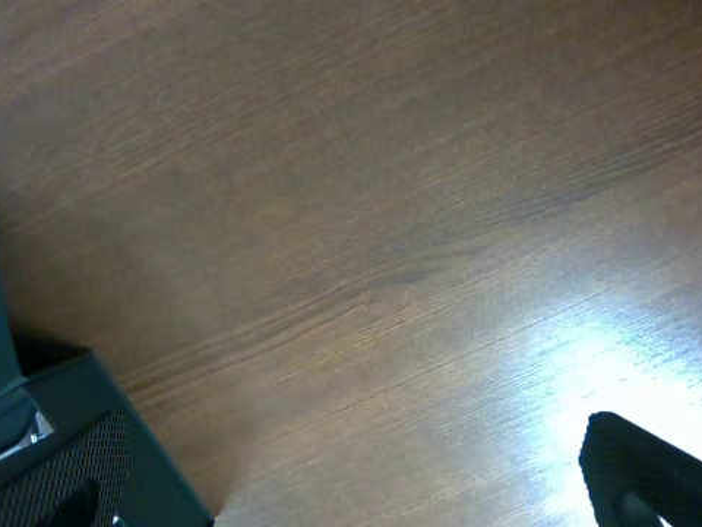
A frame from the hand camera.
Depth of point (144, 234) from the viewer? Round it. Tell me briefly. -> Around 0.39 metres.
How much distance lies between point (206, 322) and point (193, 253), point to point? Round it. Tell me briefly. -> My estimate is 0.06 metres.
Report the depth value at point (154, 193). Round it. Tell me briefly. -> Its depth is about 0.38 metres.
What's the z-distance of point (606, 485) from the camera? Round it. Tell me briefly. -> The camera is 0.09 metres from point (606, 485).
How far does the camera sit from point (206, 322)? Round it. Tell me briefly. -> Close to 0.39 metres.
